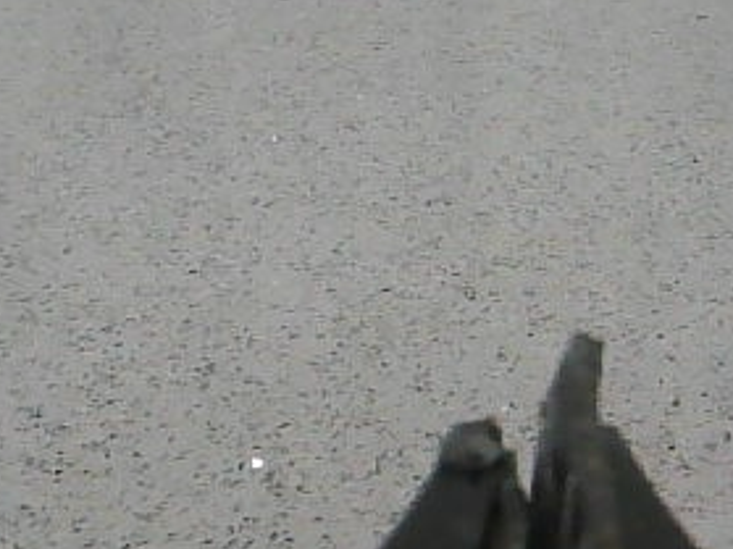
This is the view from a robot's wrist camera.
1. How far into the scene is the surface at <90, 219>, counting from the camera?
Approximately 49 centimetres
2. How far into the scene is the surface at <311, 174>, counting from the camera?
Approximately 51 centimetres
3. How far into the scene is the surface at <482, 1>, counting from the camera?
Approximately 65 centimetres
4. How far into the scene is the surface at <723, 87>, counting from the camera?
Approximately 55 centimetres
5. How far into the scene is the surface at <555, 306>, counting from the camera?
Approximately 42 centimetres
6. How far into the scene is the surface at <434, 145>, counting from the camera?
Approximately 52 centimetres
